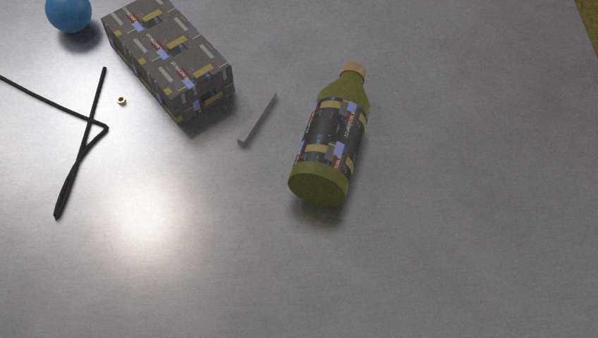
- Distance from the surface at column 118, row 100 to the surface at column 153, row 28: 9.6 cm
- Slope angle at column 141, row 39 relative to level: 0°
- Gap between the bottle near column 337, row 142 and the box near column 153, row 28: 10.5 cm
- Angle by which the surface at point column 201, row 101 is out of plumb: 0°
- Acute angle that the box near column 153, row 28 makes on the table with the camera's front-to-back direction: 38°
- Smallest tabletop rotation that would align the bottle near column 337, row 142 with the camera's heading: 17°
